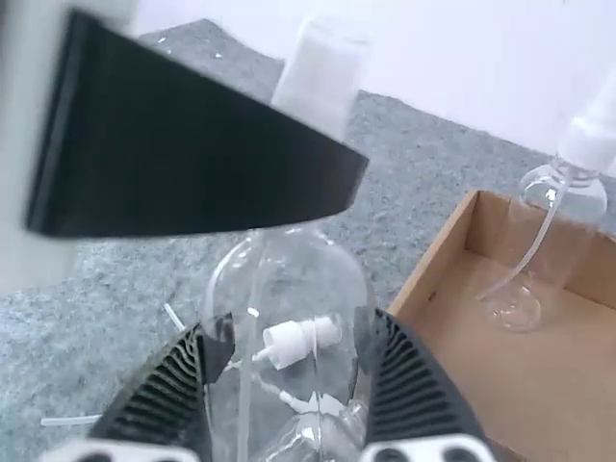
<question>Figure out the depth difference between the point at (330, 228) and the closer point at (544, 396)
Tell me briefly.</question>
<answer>Roughly 0.093m.</answer>
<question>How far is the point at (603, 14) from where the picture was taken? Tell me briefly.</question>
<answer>0.327m or so.</answer>
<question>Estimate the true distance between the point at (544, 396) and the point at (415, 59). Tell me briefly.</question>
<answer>Approximately 0.338m.</answer>
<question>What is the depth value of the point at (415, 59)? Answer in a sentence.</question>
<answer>That's 0.439m.</answer>
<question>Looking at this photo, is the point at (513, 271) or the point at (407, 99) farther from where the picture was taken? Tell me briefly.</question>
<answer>The point at (407, 99), I'd say.</answer>
